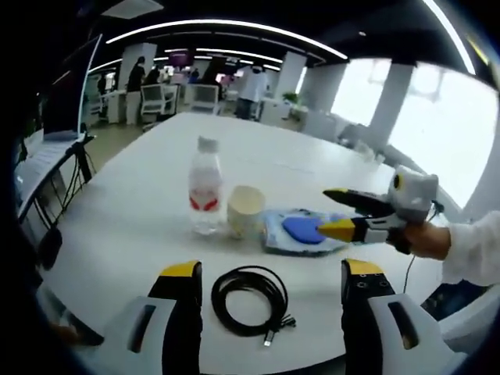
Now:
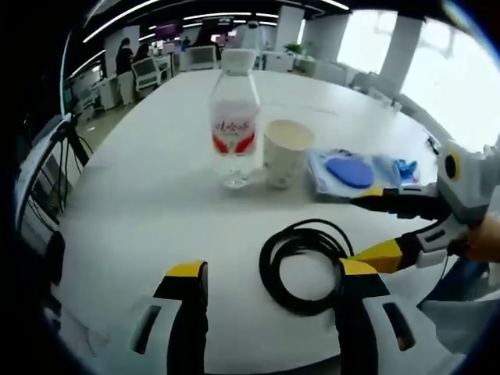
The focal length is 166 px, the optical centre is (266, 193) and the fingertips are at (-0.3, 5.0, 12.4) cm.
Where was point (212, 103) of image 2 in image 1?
[191, 171]
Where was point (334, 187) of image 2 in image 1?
[284, 242]
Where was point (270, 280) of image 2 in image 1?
[218, 306]
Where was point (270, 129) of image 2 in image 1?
[233, 193]
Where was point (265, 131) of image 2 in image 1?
[229, 195]
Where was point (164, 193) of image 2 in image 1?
[150, 227]
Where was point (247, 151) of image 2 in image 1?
[212, 210]
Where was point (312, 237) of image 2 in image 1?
[255, 279]
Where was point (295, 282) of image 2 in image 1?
[238, 310]
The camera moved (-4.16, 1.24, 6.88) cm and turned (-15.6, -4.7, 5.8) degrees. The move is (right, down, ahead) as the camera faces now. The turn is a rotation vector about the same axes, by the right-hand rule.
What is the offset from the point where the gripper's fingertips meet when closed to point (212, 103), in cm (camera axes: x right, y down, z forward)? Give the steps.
Same point in image 1: (191, 171)
Lens distortion: too large to triangulate
Estimated depth: about 13.8 cm
Right of the camera: about -5.2 cm
Down from the camera: about -8.7 cm
From the fingertips = (right, down, depth) - fingertips = (-5.2, -8.7, 13.8) - (-0.3, 5.0, 12.4) = (-4.9, -13.7, 1.4) cm
Would closing now pinch that exact spot? no
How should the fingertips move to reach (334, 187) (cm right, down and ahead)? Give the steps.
Same point in image 1: (284, 242)
Lens distortion: too large to triangulate
Estimated depth: about 24.2 cm
Right of the camera: about 10.6 cm
Down from the camera: about -0.8 cm
From the fingertips = (right, down, depth) - fingertips = (10.6, -0.8, 24.2) - (-0.3, 5.0, 12.4) = (10.9, -5.8, 11.8) cm
Would closing now pinch that exact spot? no
